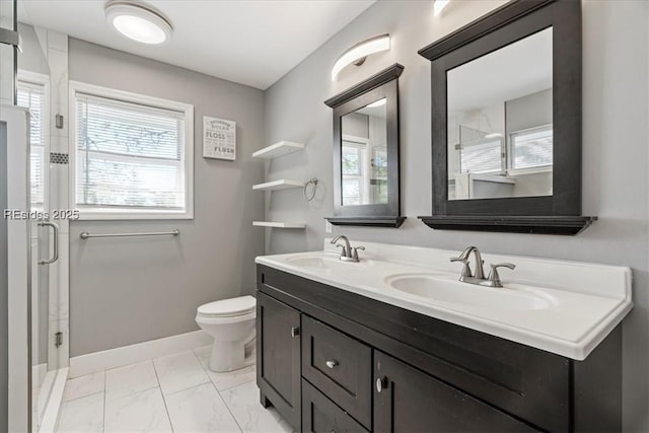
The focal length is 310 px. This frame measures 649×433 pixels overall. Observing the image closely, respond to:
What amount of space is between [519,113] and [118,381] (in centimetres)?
291

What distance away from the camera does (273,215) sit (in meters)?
3.01

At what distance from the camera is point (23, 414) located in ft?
4.45

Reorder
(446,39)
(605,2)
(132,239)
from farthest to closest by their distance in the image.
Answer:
(132,239)
(446,39)
(605,2)

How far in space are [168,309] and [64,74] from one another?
6.36ft

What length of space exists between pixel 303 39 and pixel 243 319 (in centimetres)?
211

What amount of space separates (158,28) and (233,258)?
188 cm

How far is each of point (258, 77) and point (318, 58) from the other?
0.75 metres

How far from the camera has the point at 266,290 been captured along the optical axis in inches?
73.1

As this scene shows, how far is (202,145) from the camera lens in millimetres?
2775

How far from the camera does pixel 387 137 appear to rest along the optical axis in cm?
178

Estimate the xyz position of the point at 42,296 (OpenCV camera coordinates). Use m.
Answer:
(-1.69, 0.48, 1.85)

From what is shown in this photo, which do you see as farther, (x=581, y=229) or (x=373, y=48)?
(x=373, y=48)

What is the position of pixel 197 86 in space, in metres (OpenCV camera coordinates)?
(-1.14, -1.16, 2.76)

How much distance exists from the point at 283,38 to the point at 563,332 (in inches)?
93.1

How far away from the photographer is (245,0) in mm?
1860

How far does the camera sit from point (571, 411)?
67 centimetres

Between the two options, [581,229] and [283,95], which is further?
[283,95]

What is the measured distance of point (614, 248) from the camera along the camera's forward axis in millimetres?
1016

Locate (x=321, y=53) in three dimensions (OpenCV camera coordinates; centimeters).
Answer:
(-2, -125, 236)

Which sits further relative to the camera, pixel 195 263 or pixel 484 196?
pixel 195 263

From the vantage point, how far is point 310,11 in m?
1.97

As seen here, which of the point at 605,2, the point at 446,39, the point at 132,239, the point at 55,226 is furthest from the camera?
the point at 132,239
